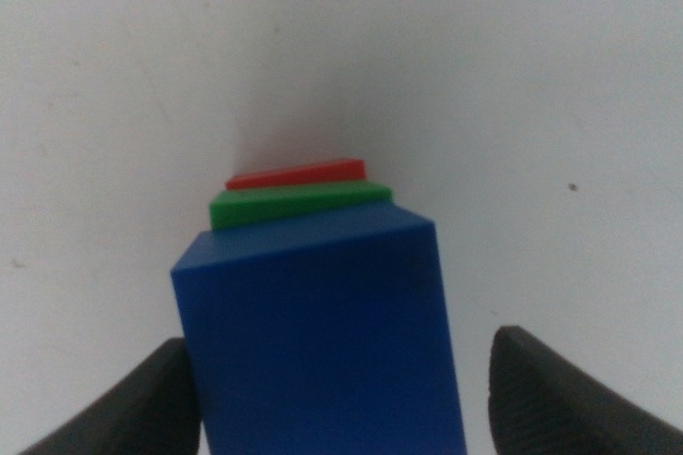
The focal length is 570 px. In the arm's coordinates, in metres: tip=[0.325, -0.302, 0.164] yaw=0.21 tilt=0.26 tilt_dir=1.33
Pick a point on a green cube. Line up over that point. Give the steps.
Green cube: at (300, 201)
Spot straight below the gripper: (351, 367)
Offset right in the picture ≈ -0.005 m
Offset up in the picture ≈ 0.029 m
Picture right, in the arm's axes = (cos(yaw), sin(yaw)) = (cos(0.21), sin(0.21)) = (0.978, 0.208)
Picture up, in the arm's axes = (-sin(yaw), cos(yaw)) = (-0.208, 0.978)
Move = offset right · picture right + offset up · picture up = -0.005 · (0.978, 0.208) + 0.029 · (-0.208, 0.978) = (-0.011, 0.027) m
Target = tip + move = (0.325, -0.302) + (-0.011, 0.027) = (0.314, -0.275) m
Length of the move = √((-0.011)² + 0.027²) = 0.029 m
Lined up to begin with (within 0.02 m)? 0.029 ≥ 0.02, so no
